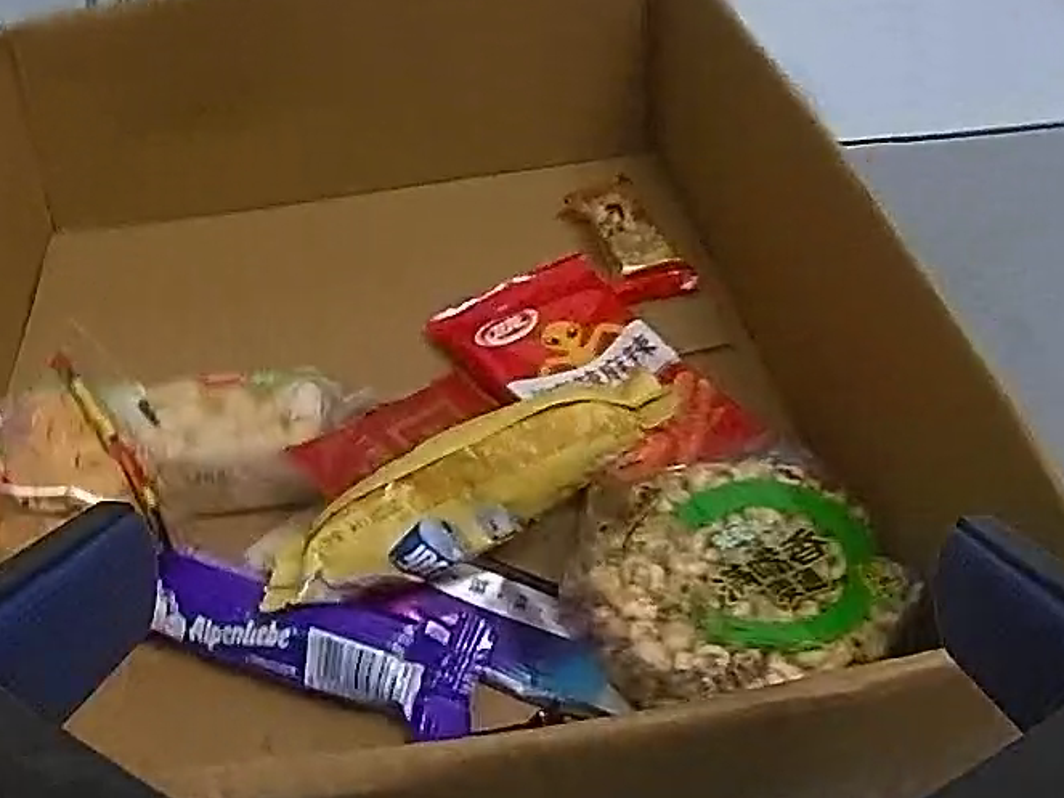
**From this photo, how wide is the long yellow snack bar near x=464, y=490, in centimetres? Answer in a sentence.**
The width of the long yellow snack bar near x=464, y=490 is 3.2cm.

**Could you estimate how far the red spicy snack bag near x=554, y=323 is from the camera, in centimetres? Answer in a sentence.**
The red spicy snack bag near x=554, y=323 is at a depth of 41.3cm.

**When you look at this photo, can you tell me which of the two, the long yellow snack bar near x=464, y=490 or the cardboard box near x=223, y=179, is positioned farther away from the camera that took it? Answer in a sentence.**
Between the cardboard box near x=223, y=179 and the long yellow snack bar near x=464, y=490, the one that lies farther from the camera is the cardboard box.

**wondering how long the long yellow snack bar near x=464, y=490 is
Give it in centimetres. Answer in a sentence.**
The longest measurement of the long yellow snack bar near x=464, y=490 is around 12.2cm.

